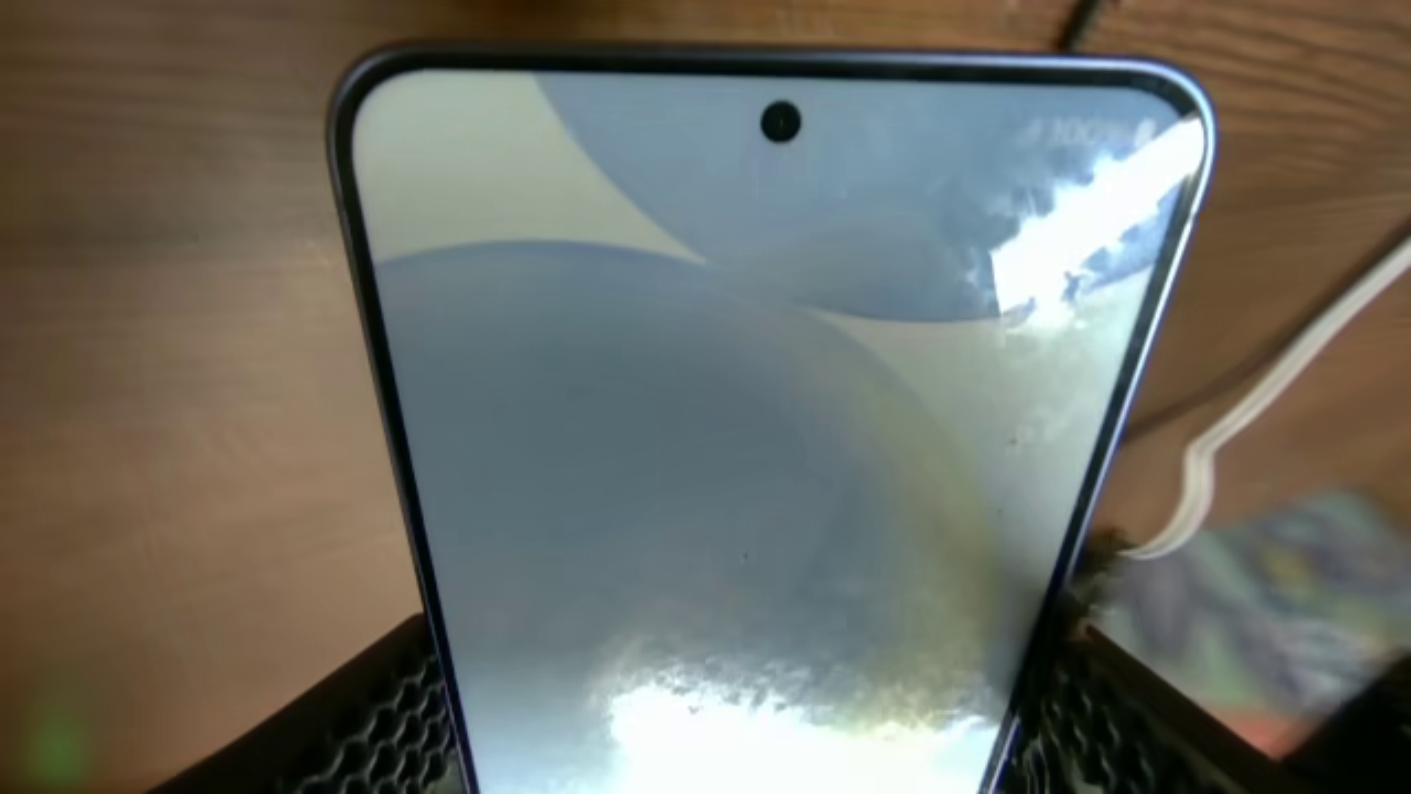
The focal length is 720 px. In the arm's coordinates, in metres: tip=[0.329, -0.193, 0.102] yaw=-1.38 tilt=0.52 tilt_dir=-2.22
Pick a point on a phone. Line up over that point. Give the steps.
Phone: pixel (761, 283)
Spot straight below the gripper: (700, 651)
Gap right in the image ≈ 0.010 m
Gap up in the image ≈ 0.052 m
Image right, in the arm's axes = (cos(yaw), sin(yaw)) = (cos(-1.38), sin(-1.38)) = (0.190, -0.982)
Image up, in the arm's axes = (-sin(yaw), cos(yaw)) = (0.982, 0.190)
Move = gap right × image right + gap up × image up = 0.010 × (0.190, -0.982) + 0.052 × (0.982, 0.190) = (0.053, 0.000) m
Target = tip + move = (0.329, -0.193) + (0.053, 0.000) = (0.382, -0.193) m
Distance to move = √(0.053² + 0.000²) = 0.053 m
Lined up before moving (within 0.02 m)? 0.053 ≥ 0.02, so no
